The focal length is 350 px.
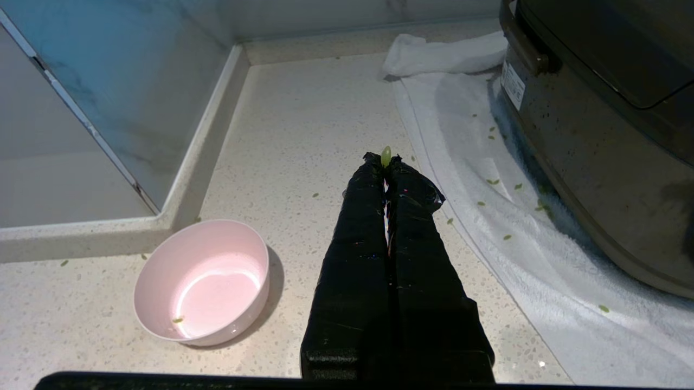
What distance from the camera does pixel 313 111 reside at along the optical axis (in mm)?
517

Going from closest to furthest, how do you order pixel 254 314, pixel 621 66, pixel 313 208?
pixel 621 66, pixel 254 314, pixel 313 208

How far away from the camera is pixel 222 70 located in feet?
1.772

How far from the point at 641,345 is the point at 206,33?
0.601 metres

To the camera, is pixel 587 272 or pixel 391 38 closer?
pixel 587 272

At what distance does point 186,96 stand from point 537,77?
0.391 meters

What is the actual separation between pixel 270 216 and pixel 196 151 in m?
0.126

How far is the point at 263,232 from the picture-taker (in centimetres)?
38.5

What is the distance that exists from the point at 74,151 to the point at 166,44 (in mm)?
168

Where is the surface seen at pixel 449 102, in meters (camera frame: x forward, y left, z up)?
(0.498, -0.146, 0.141)

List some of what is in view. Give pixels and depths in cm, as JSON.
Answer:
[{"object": "nearly empty bowl", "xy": [204, 282], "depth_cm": 34.9}]

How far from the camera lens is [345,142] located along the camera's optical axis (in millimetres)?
467

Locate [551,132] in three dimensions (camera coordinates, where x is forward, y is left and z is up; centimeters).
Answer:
(32.2, -19.0, 6.4)

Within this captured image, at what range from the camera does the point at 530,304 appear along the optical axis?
0.303 metres

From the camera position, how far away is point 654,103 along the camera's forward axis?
0.214m

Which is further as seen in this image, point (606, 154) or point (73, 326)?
point (73, 326)

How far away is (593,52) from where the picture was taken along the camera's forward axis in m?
0.253

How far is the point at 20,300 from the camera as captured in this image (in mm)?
359
